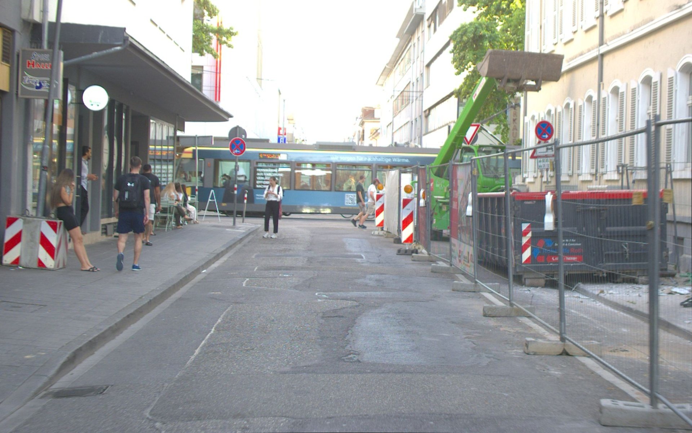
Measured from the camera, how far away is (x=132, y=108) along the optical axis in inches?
1151

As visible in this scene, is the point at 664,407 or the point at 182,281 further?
the point at 182,281

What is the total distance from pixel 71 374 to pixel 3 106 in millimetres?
9257

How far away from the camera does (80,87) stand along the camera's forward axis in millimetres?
23074

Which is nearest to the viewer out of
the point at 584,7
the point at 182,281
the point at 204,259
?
the point at 182,281

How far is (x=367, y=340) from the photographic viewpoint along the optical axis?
12.4m

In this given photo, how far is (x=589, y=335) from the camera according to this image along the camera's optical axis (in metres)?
13.4

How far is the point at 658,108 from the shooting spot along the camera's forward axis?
2665 cm

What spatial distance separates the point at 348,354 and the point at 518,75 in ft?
76.6

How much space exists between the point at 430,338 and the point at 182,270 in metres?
8.32

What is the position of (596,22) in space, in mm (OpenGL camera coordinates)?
(6621, 4919, -32321)

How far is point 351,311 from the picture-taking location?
14.9 meters

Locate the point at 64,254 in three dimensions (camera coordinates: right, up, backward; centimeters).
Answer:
(-423, -64, -1870)

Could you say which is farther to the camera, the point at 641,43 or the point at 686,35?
the point at 641,43

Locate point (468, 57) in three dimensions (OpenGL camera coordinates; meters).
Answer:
(6.03, 7.42, -59.84)

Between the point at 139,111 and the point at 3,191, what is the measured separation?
11.8 metres

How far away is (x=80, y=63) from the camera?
2003 centimetres

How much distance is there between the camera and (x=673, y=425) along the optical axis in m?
8.00

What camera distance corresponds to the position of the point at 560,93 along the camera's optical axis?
37700mm

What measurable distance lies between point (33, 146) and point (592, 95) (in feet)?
57.6

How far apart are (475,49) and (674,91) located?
35103 mm

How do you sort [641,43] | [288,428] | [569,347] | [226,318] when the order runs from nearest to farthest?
[288,428]
[569,347]
[226,318]
[641,43]

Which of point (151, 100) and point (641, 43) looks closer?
point (641, 43)
